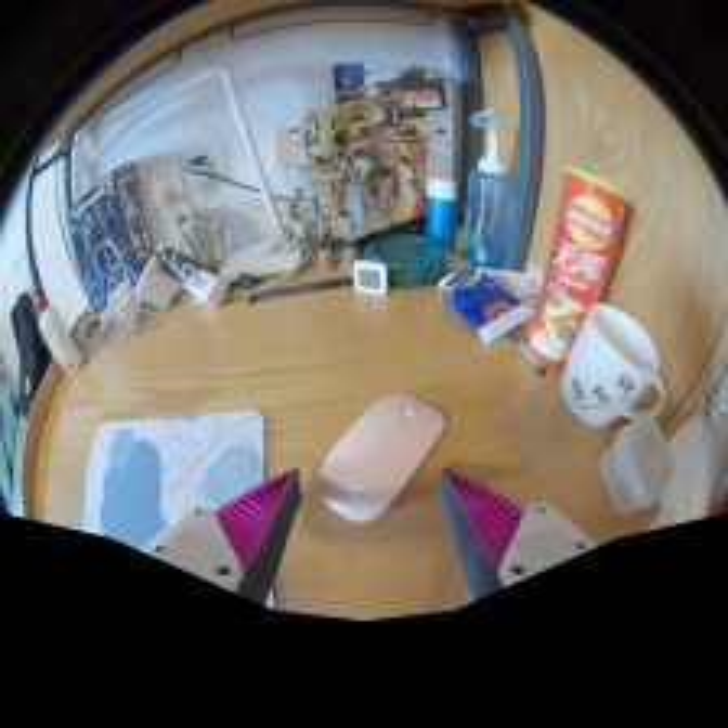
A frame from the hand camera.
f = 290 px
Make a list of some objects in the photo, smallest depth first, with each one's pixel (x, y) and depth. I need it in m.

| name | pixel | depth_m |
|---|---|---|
| red chip canister | [583, 251] | 0.179 |
| pink computer mouse | [365, 469] | 0.196 |
| beige robot figure | [323, 134] | 0.273 |
| blue pump bottle | [492, 193] | 0.320 |
| blue snack packet | [482, 303] | 0.322 |
| white digital clock | [372, 277] | 0.366 |
| white power adapter | [154, 287] | 0.370 |
| teal round container | [411, 258] | 0.414 |

